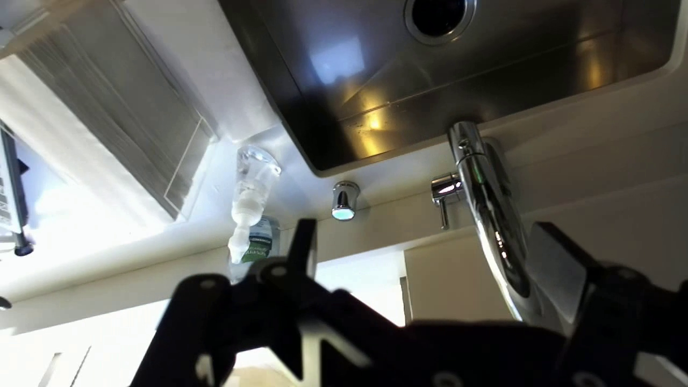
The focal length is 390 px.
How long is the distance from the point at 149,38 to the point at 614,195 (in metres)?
0.691

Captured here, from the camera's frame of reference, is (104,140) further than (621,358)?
Yes

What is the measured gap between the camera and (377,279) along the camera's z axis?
0.736m

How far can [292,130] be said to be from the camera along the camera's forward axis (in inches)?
25.62

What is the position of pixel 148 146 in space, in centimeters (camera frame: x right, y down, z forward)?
(-24.5, -6.0, 48.7)

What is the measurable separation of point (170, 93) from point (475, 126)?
1.494ft

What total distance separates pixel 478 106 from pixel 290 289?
66.9 cm

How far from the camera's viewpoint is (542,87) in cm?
67.2

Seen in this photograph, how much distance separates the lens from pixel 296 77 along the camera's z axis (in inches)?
29.47

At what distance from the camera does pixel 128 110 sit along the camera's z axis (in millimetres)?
470

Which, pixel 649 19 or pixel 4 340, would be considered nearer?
pixel 649 19

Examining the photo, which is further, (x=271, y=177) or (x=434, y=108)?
(x=434, y=108)

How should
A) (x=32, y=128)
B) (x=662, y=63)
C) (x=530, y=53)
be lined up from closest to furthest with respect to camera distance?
1. (x=32, y=128)
2. (x=662, y=63)
3. (x=530, y=53)

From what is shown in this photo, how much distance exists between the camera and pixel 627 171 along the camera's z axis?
1.968 feet

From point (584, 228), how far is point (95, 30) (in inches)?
27.34

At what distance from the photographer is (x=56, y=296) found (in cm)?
94.3

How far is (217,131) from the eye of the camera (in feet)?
2.040

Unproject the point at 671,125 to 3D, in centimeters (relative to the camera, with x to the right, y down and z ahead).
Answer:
(51.0, -11.0, 62.1)

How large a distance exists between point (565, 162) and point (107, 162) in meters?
0.660

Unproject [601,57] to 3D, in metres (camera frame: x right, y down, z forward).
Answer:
(0.431, -0.233, 0.667)

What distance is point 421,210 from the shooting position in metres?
0.684

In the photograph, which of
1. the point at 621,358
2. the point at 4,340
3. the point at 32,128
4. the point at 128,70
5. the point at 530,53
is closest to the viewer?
the point at 621,358

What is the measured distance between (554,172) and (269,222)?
0.506 meters
